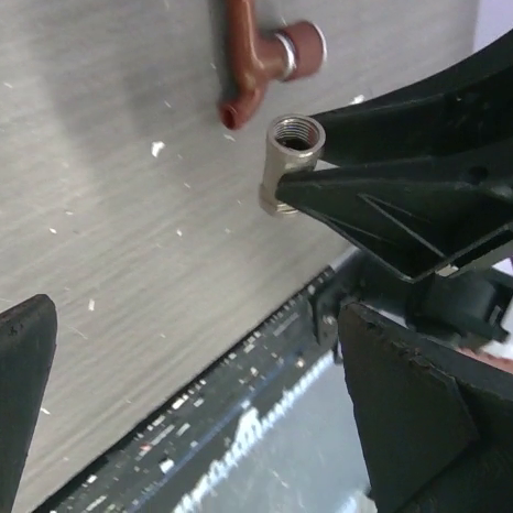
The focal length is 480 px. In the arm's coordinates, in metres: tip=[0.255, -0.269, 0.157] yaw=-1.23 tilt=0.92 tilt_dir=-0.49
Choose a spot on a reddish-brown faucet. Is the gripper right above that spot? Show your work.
Reddish-brown faucet: at (282, 56)
Where the gripper would land: (9, 227)
Gap right in the image ≈ 0.176 m
Gap up in the image ≈ 0.090 m
Image right, in the arm's axes = (cos(yaw), sin(yaw)) = (cos(-1.23), sin(-1.23)) = (0.334, -0.942)
Image up, in the arm's axes = (-sin(yaw), cos(yaw)) = (0.942, 0.334)
Move = gap right × image right + gap up × image up = 0.176 × (0.334, -0.942) + 0.090 × (0.942, 0.334) = (0.144, -0.136) m
Goal = tip + move = (0.255, -0.269) + (0.144, -0.136) = (0.399, -0.405) m
Length of the move = √(0.144² + (-0.136)²) = 0.198 m
Lined up (within 0.02 m)? 0.198 ≥ 0.02, so no
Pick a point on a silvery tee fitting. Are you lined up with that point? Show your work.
Silvery tee fitting: at (294, 132)
Where the gripper would land: (9, 227)
Gap right in the image ≈ 0.094 m
Gap up in the image ≈ 0.049 m
Image right, in the arm's axes = (cos(yaw), sin(yaw)) = (cos(-1.23), sin(-1.23)) = (0.334, -0.942)
Image up, in the arm's axes = (-sin(yaw), cos(yaw)) = (0.942, 0.334)
Move = gap right × image right + gap up × image up = 0.094 × (0.334, -0.942) + 0.049 × (0.942, 0.334) = (0.078, -0.072) m
Goal = tip + move = (0.255, -0.269) + (0.078, -0.072) = (0.333, -0.341) m
Length of the move = √(0.078² + (-0.072)²) = 0.106 m
Lined up (within 0.02 m)? 0.106 ≥ 0.02, so no
